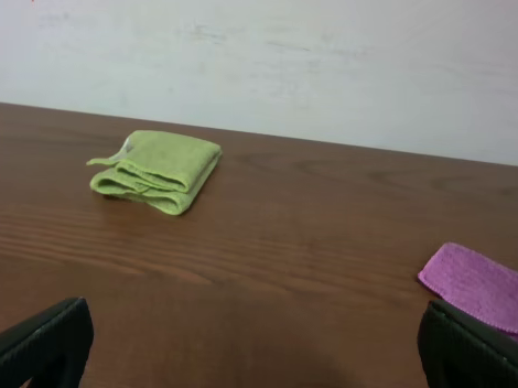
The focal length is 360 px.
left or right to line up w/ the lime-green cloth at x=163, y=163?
left
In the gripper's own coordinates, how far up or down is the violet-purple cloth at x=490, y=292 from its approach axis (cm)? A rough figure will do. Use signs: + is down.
17
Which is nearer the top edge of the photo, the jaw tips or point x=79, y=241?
point x=79, y=241
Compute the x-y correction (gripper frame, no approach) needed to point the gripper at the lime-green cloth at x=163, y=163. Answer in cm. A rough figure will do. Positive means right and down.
-11, 9
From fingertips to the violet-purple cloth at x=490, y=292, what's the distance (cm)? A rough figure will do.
35
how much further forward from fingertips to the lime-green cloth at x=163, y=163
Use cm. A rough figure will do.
32
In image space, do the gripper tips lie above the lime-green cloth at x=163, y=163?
no
